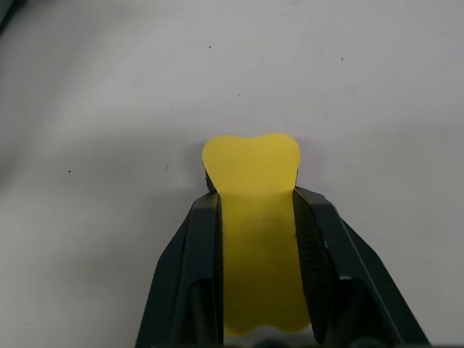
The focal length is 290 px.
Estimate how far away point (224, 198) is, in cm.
9.4
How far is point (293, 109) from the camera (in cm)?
12.7
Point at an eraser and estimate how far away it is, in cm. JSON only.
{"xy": [255, 217], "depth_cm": 9.2}
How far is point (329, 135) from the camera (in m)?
0.121
